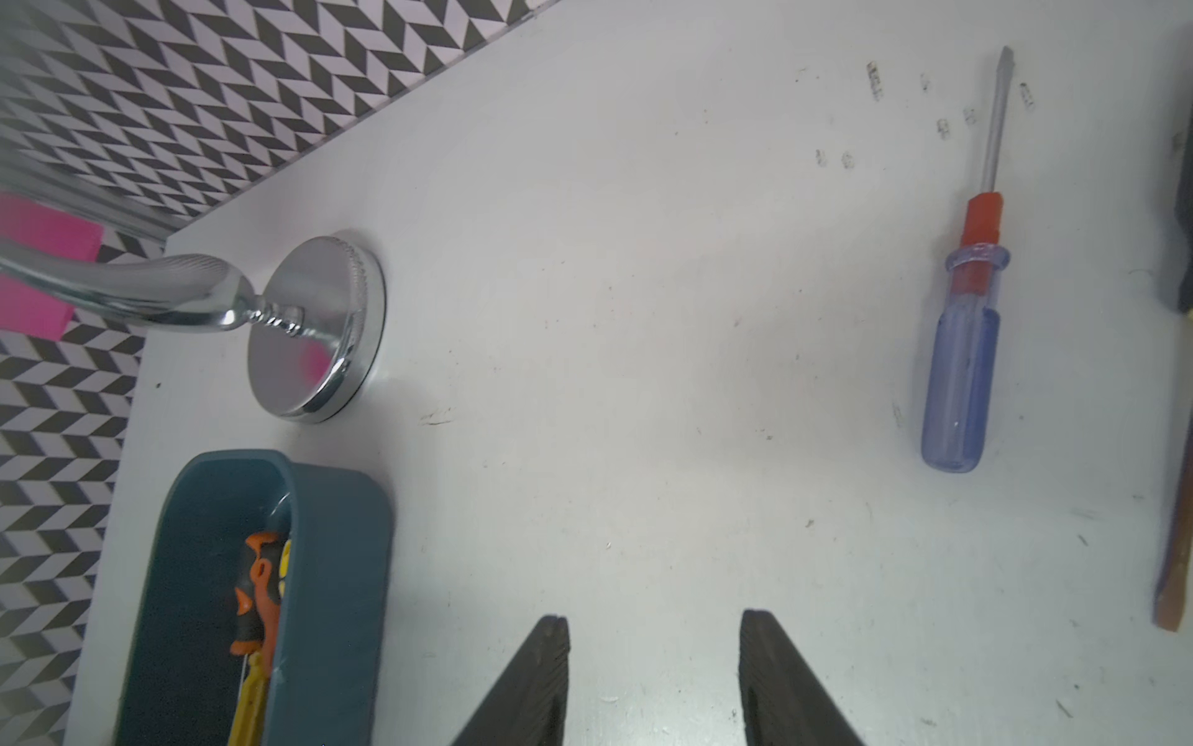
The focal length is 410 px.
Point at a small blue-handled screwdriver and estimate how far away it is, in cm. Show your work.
Pixel: (967, 327)
Edges: (948, 471), (1006, 47)
Size in the image = √((1006 - 948)² + (471 - 47)²) = 428 px
Physical size ≈ 18.0 cm
Distance = focal length · physical size / size in the image = 410 · 18.0 / 428 = 17.2 cm
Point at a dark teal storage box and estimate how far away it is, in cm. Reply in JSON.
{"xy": [238, 493], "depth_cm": 32.1}
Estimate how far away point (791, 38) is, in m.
0.231
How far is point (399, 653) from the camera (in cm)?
26.3
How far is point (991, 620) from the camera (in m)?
0.155
